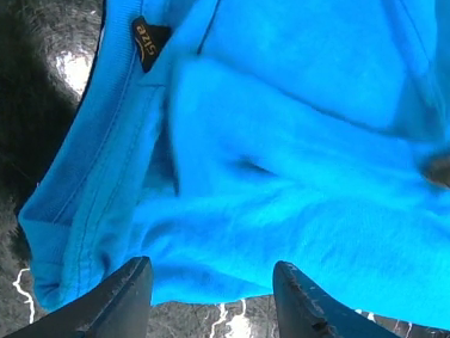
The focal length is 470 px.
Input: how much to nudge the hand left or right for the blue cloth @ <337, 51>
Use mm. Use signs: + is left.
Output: -53
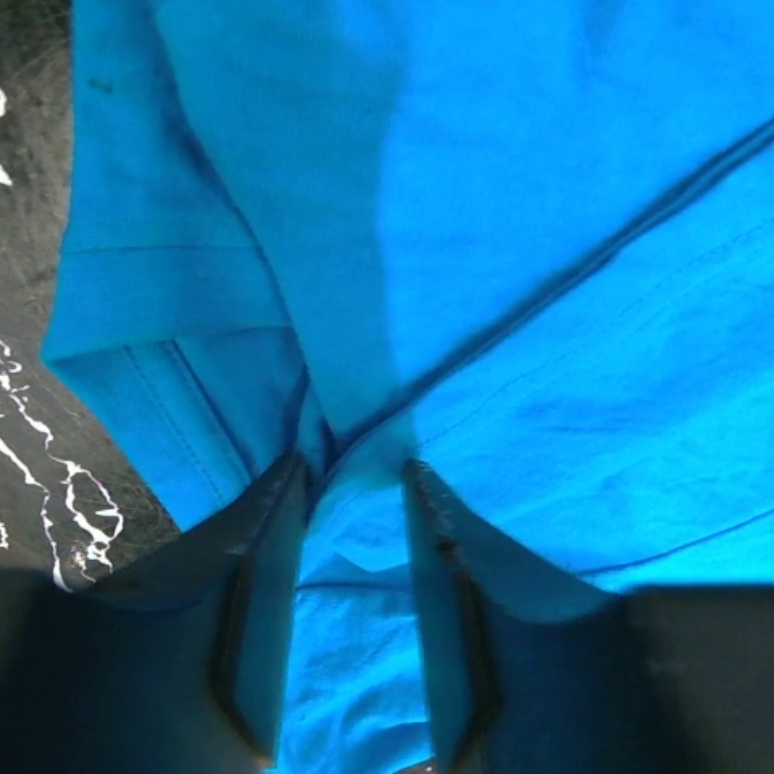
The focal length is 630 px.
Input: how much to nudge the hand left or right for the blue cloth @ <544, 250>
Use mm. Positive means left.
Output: -38
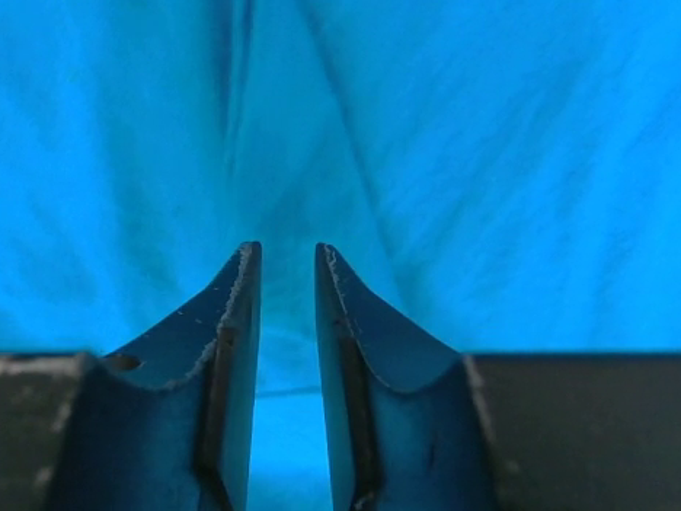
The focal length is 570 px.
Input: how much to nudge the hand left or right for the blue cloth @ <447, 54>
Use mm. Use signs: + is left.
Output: -45
